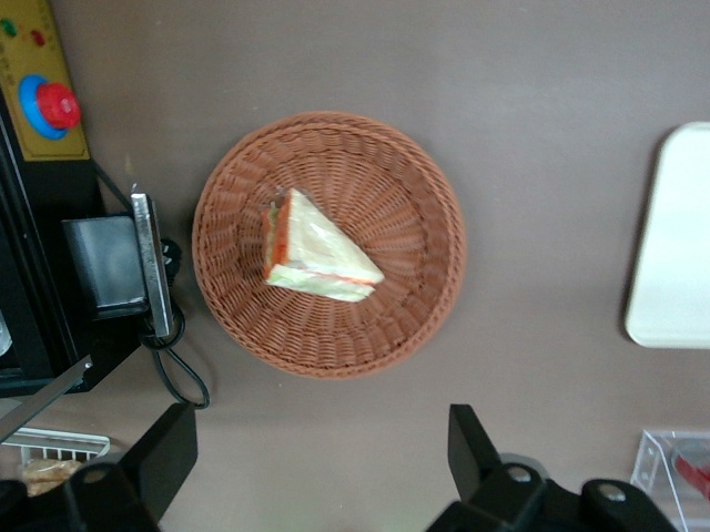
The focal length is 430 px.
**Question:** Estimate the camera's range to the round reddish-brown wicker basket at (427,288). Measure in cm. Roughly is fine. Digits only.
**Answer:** 49

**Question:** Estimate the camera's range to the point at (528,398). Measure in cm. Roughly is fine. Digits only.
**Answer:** 57

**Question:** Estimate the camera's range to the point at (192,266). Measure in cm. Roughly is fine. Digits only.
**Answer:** 52

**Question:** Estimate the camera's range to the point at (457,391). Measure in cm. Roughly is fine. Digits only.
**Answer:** 57

